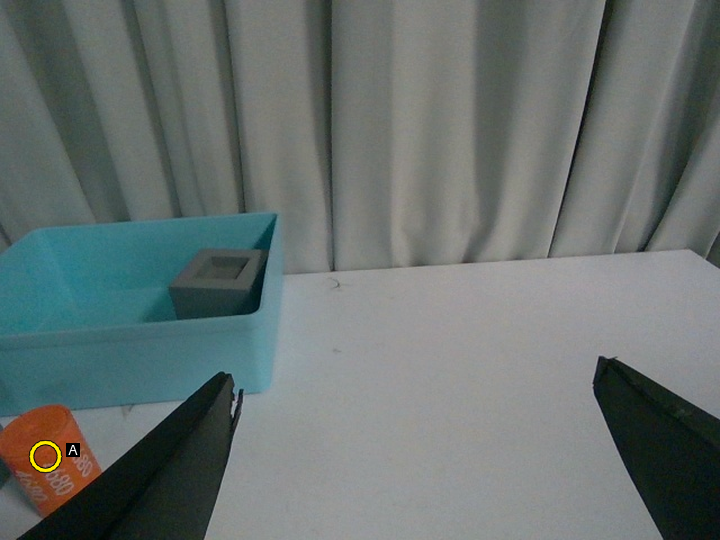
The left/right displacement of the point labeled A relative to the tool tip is 230 millimeters left.
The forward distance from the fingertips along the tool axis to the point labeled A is 130 millimeters.
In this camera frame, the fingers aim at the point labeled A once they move down.
